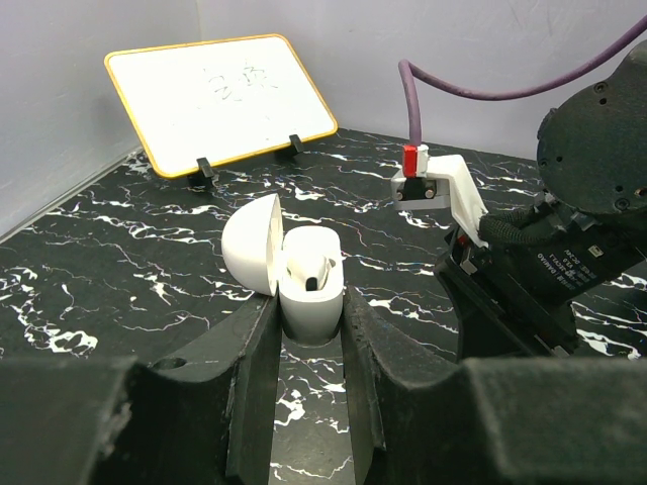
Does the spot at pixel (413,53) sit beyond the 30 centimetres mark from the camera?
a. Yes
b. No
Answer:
a. Yes
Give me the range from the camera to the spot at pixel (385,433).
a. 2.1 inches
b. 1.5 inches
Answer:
a. 2.1 inches
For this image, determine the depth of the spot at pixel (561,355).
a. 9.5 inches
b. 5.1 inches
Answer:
a. 9.5 inches
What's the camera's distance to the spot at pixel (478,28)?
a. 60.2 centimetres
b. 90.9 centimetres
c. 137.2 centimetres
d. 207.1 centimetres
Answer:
a. 60.2 centimetres
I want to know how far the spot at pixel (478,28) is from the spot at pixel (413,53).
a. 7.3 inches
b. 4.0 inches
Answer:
b. 4.0 inches
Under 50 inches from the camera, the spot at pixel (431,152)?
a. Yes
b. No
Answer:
a. Yes
